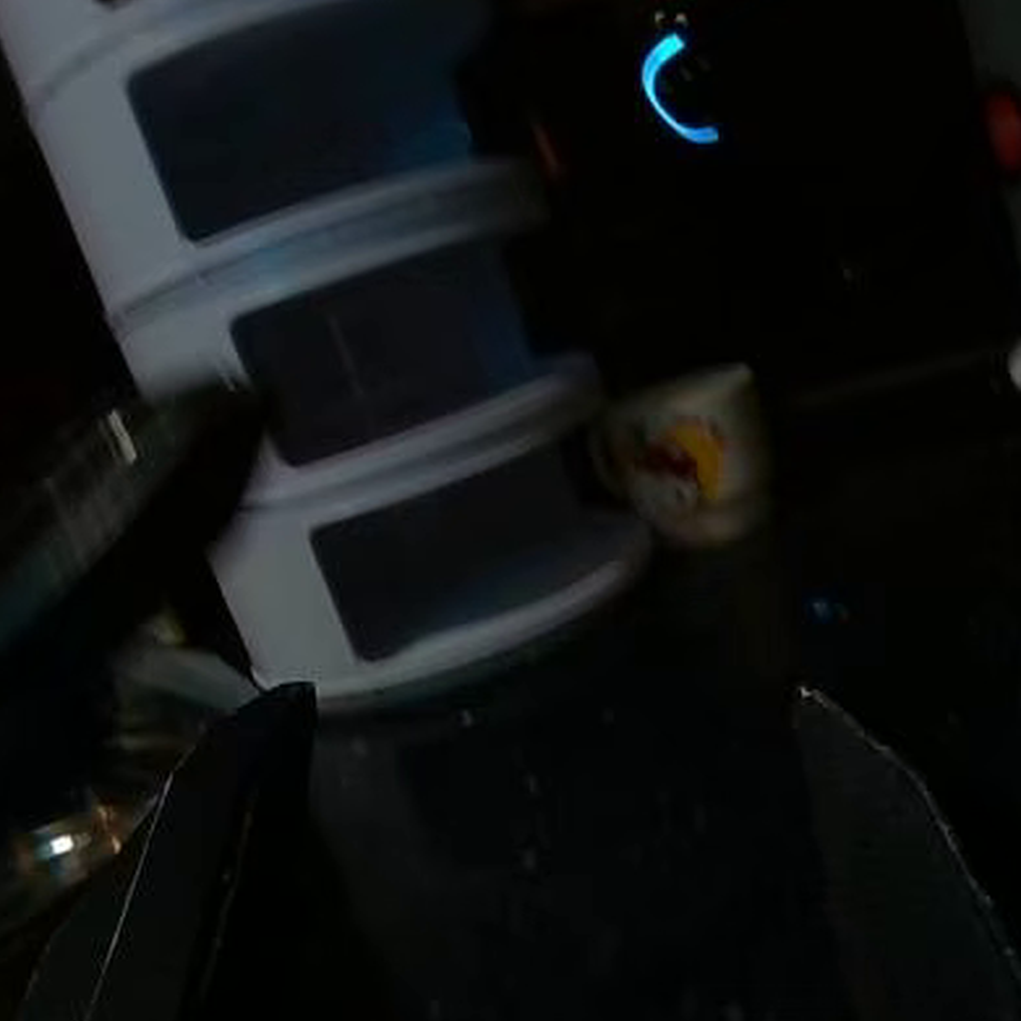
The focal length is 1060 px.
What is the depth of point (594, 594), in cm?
52.3
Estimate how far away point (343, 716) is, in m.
0.513
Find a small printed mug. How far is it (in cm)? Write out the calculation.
Position in the image: (690, 453)
Opposite edges: (615, 484), (767, 446)
Size in the image = √((767 − 615)² + (484 − 446)²) = 157 px
Physical size ≈ 8.2 cm
Depth = focal length × physical size ÷ size in the image = 1060 × 8.2 ÷ 157 = 55.4 cm
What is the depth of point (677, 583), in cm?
52.3
